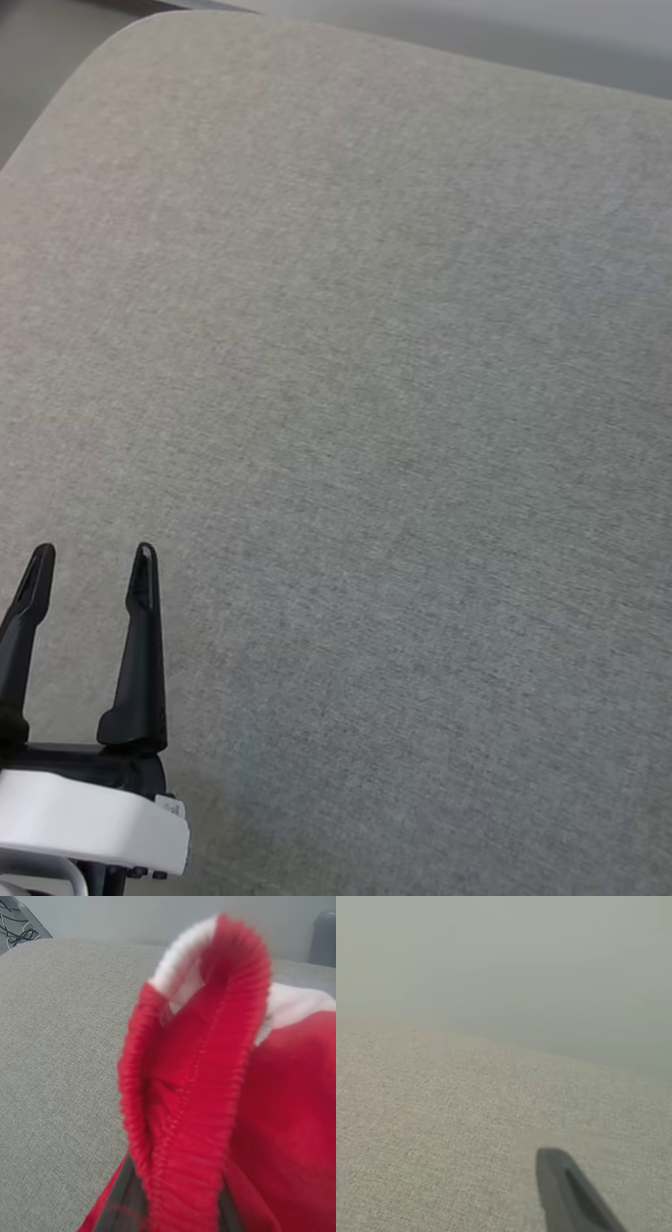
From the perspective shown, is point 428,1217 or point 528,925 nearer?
point 428,1217

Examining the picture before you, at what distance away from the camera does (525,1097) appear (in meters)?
0.384

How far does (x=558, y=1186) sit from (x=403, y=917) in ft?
2.464

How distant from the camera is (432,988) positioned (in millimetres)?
813

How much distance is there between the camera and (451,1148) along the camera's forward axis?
309 mm

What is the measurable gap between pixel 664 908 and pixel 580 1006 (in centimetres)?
16.2

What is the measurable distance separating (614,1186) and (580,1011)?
0.493 metres

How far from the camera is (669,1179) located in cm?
31.1

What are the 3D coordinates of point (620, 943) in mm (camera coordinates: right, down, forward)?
(153, -158, 718)

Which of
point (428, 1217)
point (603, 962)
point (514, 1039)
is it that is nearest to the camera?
point (428, 1217)

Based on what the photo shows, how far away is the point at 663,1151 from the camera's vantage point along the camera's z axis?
0.340 metres

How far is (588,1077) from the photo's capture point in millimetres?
444

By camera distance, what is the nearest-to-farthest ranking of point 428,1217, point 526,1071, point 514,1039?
1. point 428,1217
2. point 526,1071
3. point 514,1039

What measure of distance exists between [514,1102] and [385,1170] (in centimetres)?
12.5

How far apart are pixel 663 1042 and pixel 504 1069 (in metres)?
0.392

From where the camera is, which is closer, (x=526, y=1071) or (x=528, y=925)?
(x=526, y=1071)

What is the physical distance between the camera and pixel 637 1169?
12.44 inches

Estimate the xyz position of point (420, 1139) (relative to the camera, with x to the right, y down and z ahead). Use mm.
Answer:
(-53, 47, 313)

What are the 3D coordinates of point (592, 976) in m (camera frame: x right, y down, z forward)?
(0.120, -0.119, 0.743)

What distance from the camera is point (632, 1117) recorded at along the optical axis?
38.1cm

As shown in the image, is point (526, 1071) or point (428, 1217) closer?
point (428, 1217)

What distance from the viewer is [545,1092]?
1.316 ft

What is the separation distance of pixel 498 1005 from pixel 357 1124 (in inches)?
19.66
